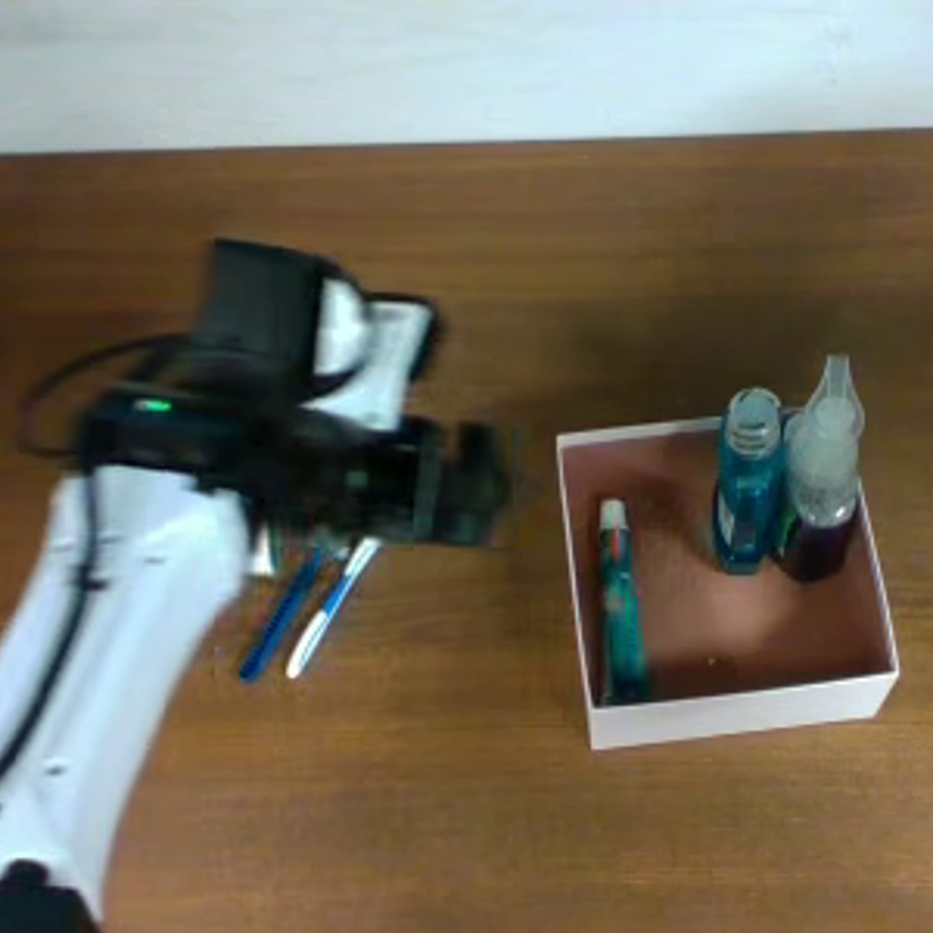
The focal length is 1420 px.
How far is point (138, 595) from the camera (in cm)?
50.9
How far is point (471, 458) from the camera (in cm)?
74.5
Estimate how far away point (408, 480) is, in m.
0.728
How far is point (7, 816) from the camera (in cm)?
44.4
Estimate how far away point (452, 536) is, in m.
0.741
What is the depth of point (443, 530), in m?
0.743
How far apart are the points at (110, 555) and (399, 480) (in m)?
0.227
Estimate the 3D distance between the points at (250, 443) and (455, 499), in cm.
18.4
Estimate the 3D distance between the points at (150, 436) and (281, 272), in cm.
10.8
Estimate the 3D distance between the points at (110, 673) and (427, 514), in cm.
26.1
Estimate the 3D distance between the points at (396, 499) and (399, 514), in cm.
0.8
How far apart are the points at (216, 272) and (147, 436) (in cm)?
10.0
